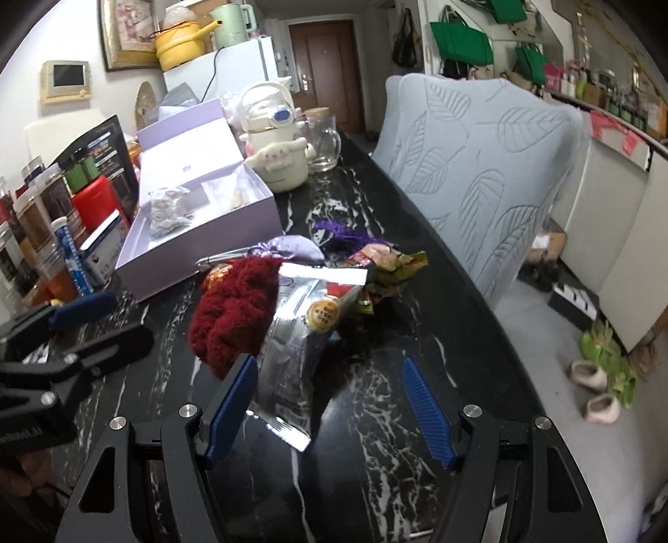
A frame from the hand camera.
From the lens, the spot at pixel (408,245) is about 11 inches away.
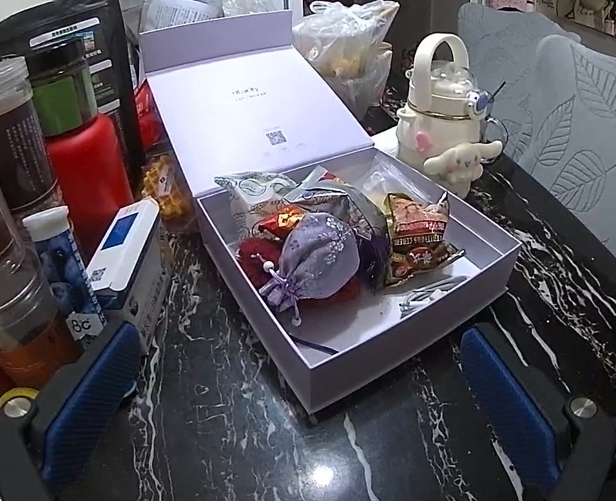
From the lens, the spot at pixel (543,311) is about 13 inches away.
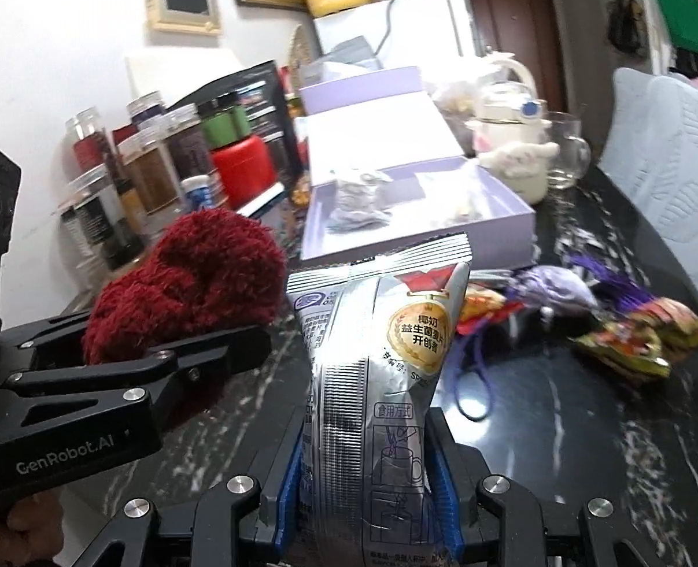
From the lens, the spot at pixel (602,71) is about 80 inches away.
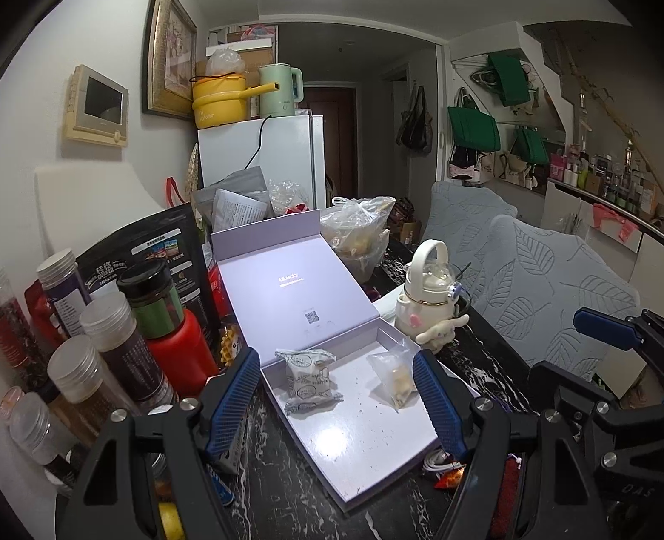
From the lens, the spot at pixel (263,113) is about 36 inches away.
